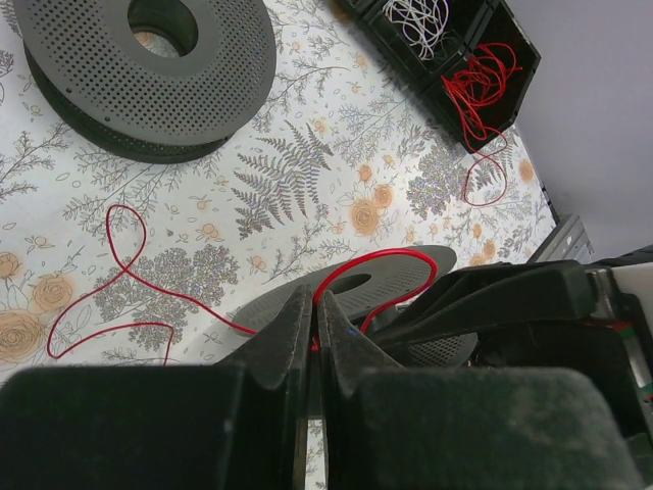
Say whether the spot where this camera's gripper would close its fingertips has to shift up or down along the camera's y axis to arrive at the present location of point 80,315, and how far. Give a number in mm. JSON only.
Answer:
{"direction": "down", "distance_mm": 39}

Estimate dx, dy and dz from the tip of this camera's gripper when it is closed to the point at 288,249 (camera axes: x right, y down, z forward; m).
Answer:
(-0.032, -0.017, 0.291)

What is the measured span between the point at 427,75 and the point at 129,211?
39.2 centimetres

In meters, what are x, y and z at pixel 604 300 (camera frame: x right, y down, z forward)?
(0.116, 0.021, 0.160)

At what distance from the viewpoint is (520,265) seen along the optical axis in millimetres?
185

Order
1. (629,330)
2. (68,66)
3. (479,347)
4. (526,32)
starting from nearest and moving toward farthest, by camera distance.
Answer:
(629,330), (479,347), (68,66), (526,32)

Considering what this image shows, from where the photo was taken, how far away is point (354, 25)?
510 millimetres

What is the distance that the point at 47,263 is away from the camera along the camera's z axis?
0.33m

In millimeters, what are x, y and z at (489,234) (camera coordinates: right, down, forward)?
(267, -23, 623)

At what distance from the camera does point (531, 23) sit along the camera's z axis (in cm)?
61.7

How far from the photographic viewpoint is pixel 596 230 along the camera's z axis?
74.9cm

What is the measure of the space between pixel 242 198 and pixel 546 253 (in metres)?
0.56

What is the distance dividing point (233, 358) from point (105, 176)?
12.99 inches

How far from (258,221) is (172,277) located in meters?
0.10

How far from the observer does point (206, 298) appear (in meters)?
0.39

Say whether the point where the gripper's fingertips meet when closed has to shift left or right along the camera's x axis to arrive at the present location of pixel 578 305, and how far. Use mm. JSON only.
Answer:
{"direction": "right", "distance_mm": 102}

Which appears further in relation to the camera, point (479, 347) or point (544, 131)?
point (544, 131)

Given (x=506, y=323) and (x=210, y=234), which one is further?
(x=210, y=234)

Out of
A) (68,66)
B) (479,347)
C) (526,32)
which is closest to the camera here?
(479,347)

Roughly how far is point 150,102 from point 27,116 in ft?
0.35

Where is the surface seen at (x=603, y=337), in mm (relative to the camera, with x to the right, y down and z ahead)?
(115, 36, 159)

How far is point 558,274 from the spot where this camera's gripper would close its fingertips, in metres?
0.10

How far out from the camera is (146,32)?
365 mm

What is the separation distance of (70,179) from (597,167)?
772 mm

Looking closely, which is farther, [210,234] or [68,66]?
[210,234]

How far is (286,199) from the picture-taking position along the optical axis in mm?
443

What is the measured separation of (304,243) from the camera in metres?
0.45
